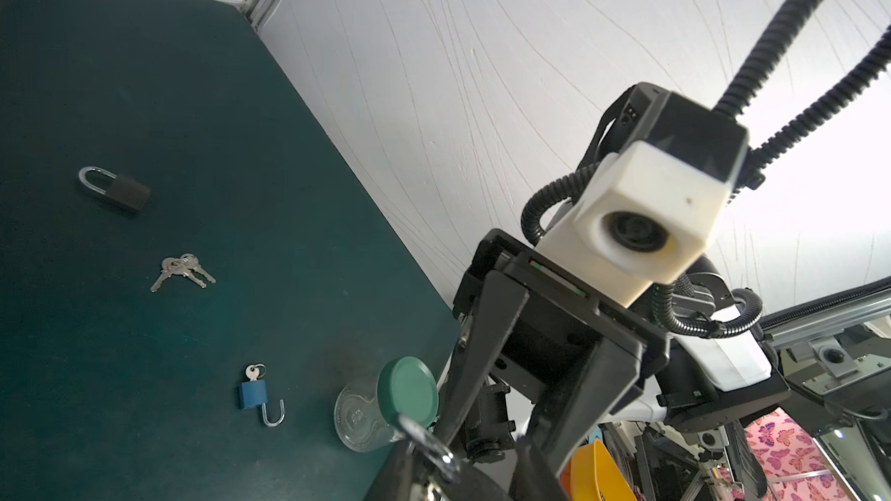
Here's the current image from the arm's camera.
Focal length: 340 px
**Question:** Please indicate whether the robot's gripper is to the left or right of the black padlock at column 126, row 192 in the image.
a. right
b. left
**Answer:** a

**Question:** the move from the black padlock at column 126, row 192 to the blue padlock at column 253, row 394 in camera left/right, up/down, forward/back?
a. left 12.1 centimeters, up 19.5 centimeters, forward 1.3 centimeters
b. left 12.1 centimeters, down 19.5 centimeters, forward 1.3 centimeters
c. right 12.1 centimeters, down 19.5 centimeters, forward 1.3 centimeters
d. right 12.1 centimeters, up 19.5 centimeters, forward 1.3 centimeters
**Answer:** c

